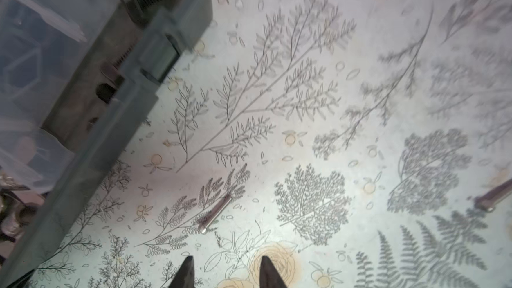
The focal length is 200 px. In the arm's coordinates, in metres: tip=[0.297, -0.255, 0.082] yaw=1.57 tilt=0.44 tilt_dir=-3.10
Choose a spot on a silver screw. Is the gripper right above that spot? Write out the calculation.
Silver screw: pixel (215, 213)
Going straight down, the gripper lands at: (231, 217)
Offset right in the image ≈ -0.013 m
Offset up in the image ≈ 0.003 m
Image right, in the arm's axes = (cos(yaw), sin(yaw)) = (cos(1.57), sin(1.57)) = (0.001, 1.000)
Image up, in the arm's axes = (-sin(yaw), cos(yaw)) = (-1.000, 0.001)
Move = offset right * image right + offset up * image up = -0.013 * (0.001, 1.000) + 0.003 * (-1.000, 0.001) = (-0.003, -0.013) m
New position = tip + move = (0.297, -0.255) + (-0.003, -0.013) = (0.294, -0.268) m
Distance to move = sqrt((-0.003)^2 + (-0.013)^2) = 0.013 m
Lined up (within 0.02 m)? 0.013 < 0.02, so yes
